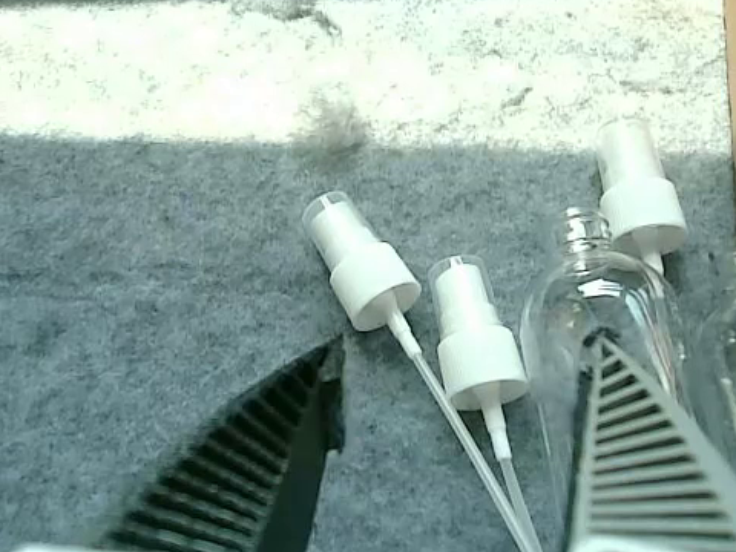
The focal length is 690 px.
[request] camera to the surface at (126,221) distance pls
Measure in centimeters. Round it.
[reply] 23
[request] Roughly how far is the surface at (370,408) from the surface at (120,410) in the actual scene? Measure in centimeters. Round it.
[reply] 7
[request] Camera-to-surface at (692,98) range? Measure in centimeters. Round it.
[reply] 24
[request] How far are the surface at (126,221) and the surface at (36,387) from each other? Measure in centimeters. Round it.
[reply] 6
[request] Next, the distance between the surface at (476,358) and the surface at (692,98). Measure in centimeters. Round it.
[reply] 13
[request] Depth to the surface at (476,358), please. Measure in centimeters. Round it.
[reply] 18
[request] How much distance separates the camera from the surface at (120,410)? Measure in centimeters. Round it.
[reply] 21
